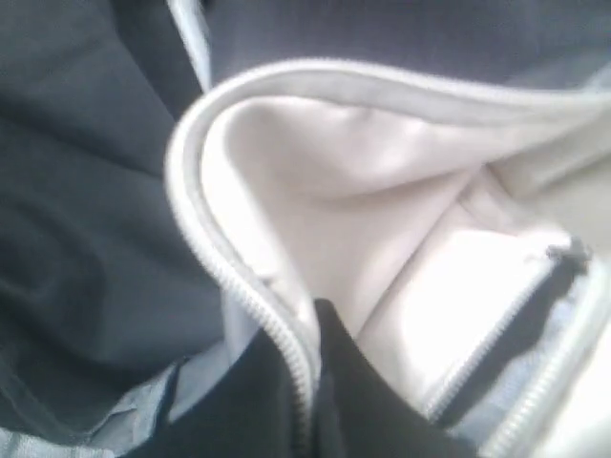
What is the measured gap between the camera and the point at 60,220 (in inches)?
9.16

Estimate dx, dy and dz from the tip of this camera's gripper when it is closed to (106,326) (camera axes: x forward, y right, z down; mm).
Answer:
(113, -94, 25)

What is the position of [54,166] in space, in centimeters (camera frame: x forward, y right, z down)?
(23.0, -11.7, -1.9)

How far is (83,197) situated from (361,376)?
19.0 cm

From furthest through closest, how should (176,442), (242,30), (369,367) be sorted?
(242,30)
(369,367)
(176,442)

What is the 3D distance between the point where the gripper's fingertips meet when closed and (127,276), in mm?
144

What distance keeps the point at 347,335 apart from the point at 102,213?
0.172 meters

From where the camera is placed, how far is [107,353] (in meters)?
0.231

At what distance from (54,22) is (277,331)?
184 mm

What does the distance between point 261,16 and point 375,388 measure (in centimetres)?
18.1

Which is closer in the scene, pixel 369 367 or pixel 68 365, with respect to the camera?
pixel 369 367

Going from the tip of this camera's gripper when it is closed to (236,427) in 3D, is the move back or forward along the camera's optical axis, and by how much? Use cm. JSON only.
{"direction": "back", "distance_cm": 5.3}

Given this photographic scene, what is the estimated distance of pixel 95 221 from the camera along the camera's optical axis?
23.4 centimetres

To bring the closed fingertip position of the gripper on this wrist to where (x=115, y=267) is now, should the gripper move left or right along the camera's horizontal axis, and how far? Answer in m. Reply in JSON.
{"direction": "left", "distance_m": 0.091}

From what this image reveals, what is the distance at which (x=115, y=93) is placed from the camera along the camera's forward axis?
0.714 ft

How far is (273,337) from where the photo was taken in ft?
0.316

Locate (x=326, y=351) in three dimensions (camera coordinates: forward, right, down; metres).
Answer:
(0.093, 0.004, 0.028)

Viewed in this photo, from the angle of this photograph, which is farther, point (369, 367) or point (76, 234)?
point (76, 234)

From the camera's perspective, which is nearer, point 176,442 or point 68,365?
point 176,442

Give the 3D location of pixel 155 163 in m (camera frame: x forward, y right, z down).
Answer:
(0.229, -0.070, -0.021)

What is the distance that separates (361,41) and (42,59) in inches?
5.45

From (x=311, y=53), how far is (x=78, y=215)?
0.437 ft

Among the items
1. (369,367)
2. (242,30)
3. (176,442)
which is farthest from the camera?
(242,30)

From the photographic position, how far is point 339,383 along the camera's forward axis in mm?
83

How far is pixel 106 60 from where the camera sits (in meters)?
0.216

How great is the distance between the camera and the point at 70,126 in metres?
0.219

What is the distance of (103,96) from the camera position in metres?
0.216
